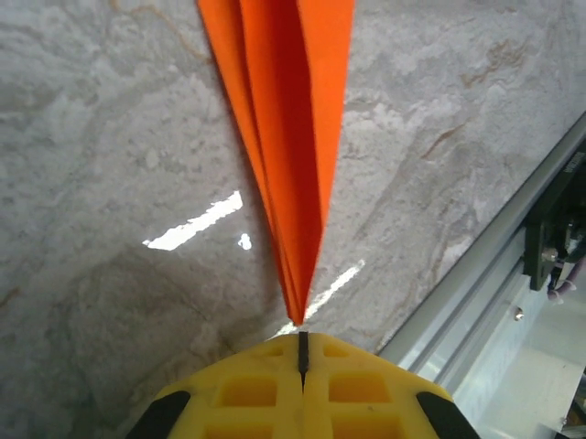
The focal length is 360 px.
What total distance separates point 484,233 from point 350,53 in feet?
0.484

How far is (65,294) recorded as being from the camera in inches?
2.45

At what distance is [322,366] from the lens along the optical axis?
7.2cm

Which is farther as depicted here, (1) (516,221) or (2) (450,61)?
(1) (516,221)

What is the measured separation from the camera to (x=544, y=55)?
210mm

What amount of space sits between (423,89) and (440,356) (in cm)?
12.8

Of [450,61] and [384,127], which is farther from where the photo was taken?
[450,61]

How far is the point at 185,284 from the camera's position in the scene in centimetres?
7.8

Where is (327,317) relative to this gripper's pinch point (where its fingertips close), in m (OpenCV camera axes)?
(0.008, -0.004, 0.021)

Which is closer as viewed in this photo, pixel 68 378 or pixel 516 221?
pixel 68 378

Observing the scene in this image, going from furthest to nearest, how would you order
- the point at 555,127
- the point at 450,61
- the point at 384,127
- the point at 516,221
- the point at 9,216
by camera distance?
the point at 555,127 → the point at 516,221 → the point at 450,61 → the point at 384,127 → the point at 9,216

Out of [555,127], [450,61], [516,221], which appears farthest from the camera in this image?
[555,127]

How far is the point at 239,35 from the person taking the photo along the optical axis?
0.074 m

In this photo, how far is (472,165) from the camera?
0.554ft

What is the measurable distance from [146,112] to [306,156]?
0.036 metres

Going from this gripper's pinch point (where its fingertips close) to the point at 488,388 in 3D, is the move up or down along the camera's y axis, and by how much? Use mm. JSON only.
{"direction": "down", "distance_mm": 87}

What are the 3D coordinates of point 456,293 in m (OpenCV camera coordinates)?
(0.080, 0.037, 0.180)

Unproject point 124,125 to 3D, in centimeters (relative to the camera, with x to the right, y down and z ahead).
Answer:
(-3.1, -1.7, 6.4)

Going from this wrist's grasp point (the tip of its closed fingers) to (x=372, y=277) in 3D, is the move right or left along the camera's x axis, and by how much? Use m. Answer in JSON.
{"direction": "right", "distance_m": 0.025}

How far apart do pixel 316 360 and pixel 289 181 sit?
1.59 inches

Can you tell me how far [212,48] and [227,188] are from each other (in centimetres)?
2.9

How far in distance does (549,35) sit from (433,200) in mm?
151

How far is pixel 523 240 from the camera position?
0.254 m

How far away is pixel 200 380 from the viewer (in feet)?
0.217

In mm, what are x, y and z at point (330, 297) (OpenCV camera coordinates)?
(10, 24, 113)

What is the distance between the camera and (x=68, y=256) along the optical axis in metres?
0.061

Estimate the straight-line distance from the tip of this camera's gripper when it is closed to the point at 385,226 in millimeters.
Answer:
56
